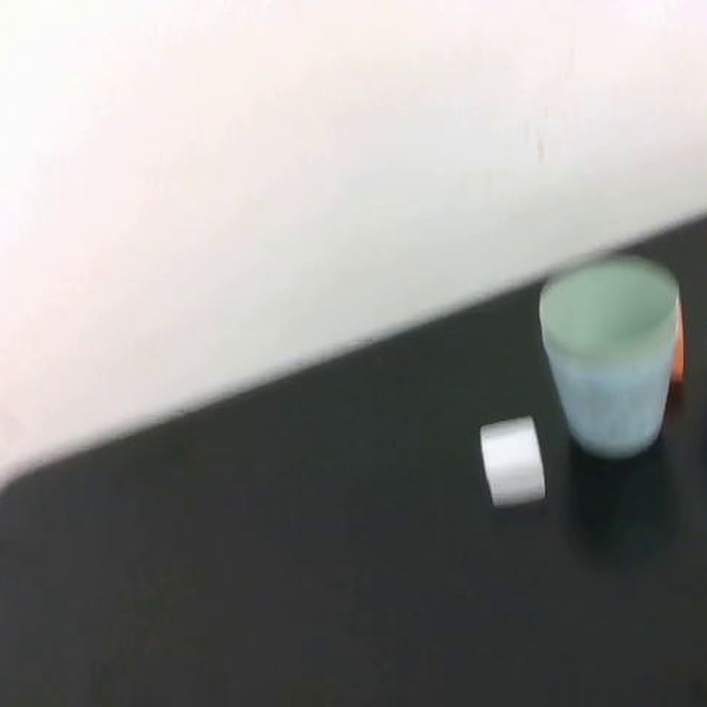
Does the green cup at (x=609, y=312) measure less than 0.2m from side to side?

yes

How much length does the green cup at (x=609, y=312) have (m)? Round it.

approximately 0.12m

